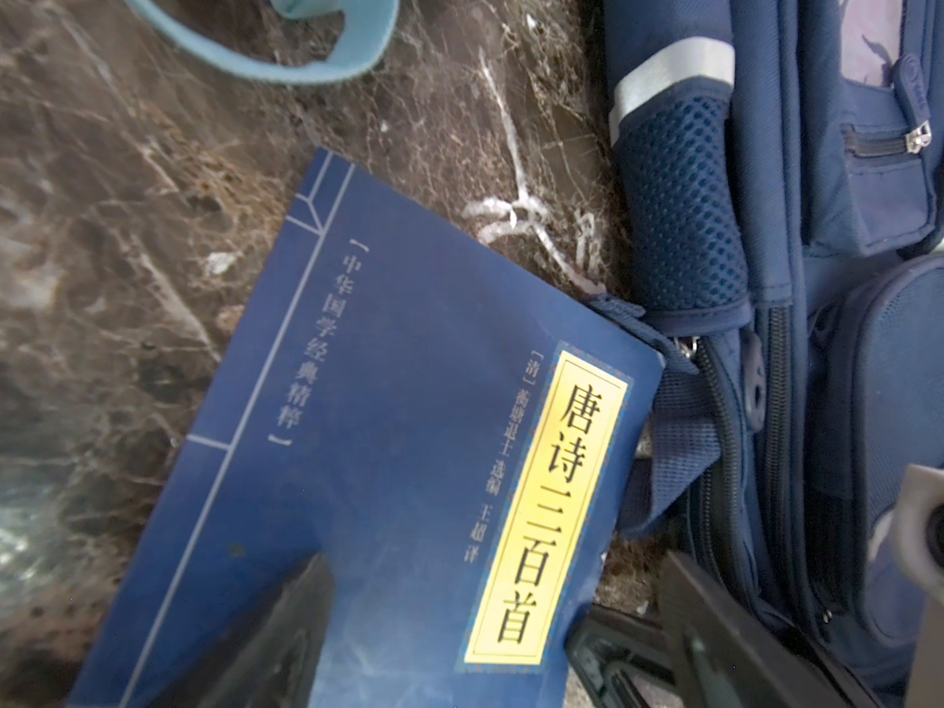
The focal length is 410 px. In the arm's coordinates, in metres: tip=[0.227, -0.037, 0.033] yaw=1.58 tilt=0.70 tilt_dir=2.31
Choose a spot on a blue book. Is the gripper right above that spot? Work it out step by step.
Blue book: pixel (415, 434)
Spot straight below the gripper: (444, 538)
Offset right in the image ≈ -0.009 m
Offset up in the image ≈ 0.028 m
Image right, in the arm's axes = (cos(yaw), sin(yaw)) = (cos(1.58), sin(1.58)) = (-0.009, 1.000)
Image up, in the arm's axes = (-sin(yaw), cos(yaw)) = (-1.000, -0.009)
Move = offset right · image right + offset up · image up = -0.009 · (-0.009, 1.000) + 0.028 · (-1.000, -0.009) = (-0.028, -0.009) m
Target = tip + move = (0.227, -0.037) + (-0.028, -0.009) = (0.199, -0.046) m
Distance to move = √((-0.028)² + (-0.009)²) = 0.029 m
Lined up (within 0.02 m)? 0.029 ≥ 0.02, so no
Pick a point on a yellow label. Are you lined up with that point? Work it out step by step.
Yellow label: pixel (584, 399)
Spot straight below the gripper: (444, 538)
Offset right in the image ≈ 0.050 m
Offset up in the image ≈ 0.033 m
Image right, in the arm's axes = (cos(yaw), sin(yaw)) = (cos(1.58), sin(1.58)) = (-0.009, 1.000)
Image up, in the arm's axes = (-sin(yaw), cos(yaw)) = (-1.000, -0.009)
Move = offset right · image right + offset up · image up = 0.050 · (-0.009, 1.000) + 0.033 · (-1.000, -0.009) = (-0.033, 0.050) m
Target = tip + move = (0.227, -0.037) + (-0.033, 0.050) = (0.194, 0.013) m
Distance to move = √((-0.033)² + 0.050²) = 0.060 m
Lined up (within 0.02 m)? 0.060 ≥ 0.02, so no
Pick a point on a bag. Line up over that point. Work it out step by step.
Bag: pixel (822, 285)
Spot straight below the gripper: (444, 538)
Offset right in the image ≈ 0.165 m
Offset up in the image ≈ 0.072 m
Image right, in the arm's axes = (cos(yaw), sin(yaw)) = (cos(1.58), sin(1.58)) = (-0.009, 1.000)
Image up, in the arm's axes = (-sin(yaw), cos(yaw)) = (-1.000, -0.009)
Move = offset right · image right + offset up · image up = 0.165 · (-0.009, 1.000) + 0.072 · (-1.000, -0.009) = (-0.073, 0.164) m
Target = tip + move = (0.227, -0.037) + (-0.073, 0.164) = (0.154, 0.127) m
Distance to move = √((-0.073)² + 0.164²) = 0.180 m
Already lined up (within 0.02 m)? 0.180 ≥ 0.02, so no
